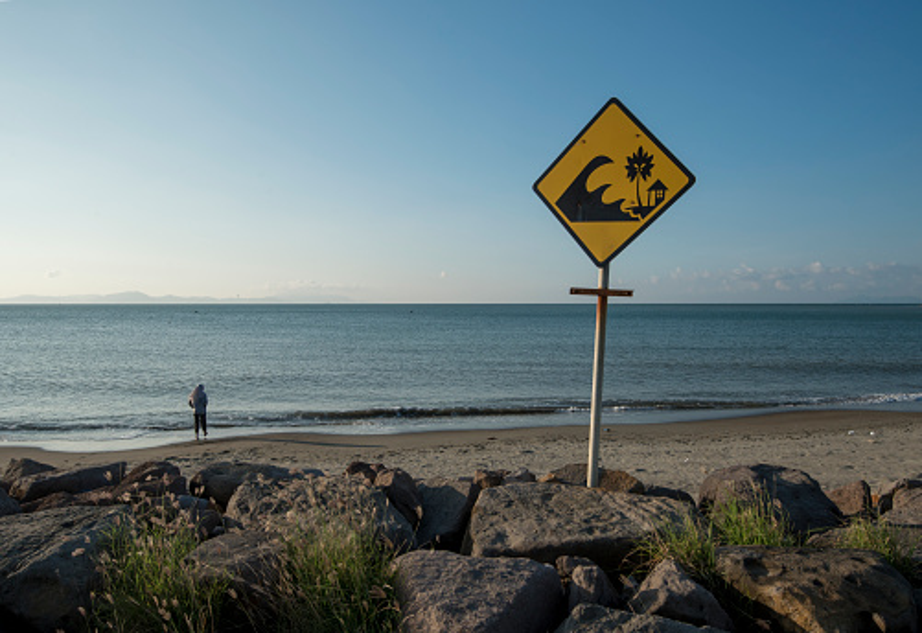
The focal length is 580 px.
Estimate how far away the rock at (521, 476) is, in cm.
581.6
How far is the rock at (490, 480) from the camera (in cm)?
533.0
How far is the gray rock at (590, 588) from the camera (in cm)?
303.1
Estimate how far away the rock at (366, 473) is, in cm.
561.3
